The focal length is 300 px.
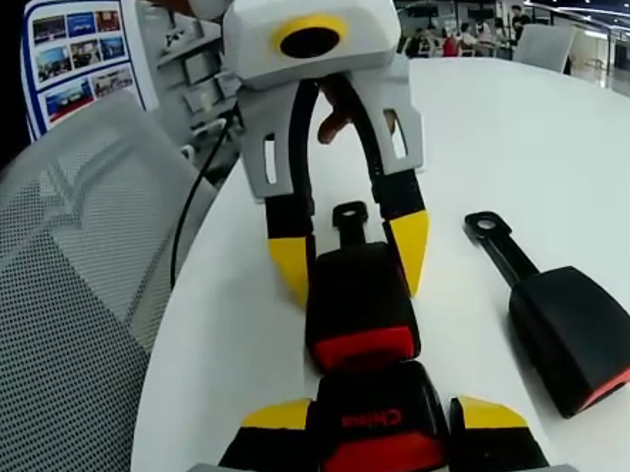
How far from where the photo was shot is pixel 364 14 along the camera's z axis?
97mm

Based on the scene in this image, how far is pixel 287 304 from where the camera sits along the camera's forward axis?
181mm

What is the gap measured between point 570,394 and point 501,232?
0.122 metres

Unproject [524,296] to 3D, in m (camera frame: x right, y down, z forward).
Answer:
(0.096, 0.026, 0.113)

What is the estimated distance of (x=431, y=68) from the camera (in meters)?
0.967

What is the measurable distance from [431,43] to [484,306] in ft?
19.856

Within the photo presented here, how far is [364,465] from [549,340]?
0.090 metres

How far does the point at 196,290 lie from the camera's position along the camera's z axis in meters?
0.218

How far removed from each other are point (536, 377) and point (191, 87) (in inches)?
117.62

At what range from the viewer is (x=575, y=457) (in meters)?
0.060

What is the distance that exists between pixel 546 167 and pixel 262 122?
0.907 feet

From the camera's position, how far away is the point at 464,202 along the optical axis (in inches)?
8.60

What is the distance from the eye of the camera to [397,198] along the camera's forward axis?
16.1 cm

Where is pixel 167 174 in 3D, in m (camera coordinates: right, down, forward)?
(-0.180, -0.077, 0.328)

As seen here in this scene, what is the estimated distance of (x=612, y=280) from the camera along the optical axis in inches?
4.59

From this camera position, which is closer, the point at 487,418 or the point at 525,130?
the point at 487,418

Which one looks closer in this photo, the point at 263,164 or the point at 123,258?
the point at 263,164

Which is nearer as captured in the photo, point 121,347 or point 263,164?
point 263,164

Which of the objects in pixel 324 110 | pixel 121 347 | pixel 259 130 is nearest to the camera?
pixel 259 130

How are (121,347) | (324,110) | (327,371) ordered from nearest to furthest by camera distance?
(327,371) < (121,347) < (324,110)

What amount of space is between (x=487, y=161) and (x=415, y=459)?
28.5 cm

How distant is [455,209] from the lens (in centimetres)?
21.4

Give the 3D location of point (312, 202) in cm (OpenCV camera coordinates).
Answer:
(-0.2, -2.0, 18.0)
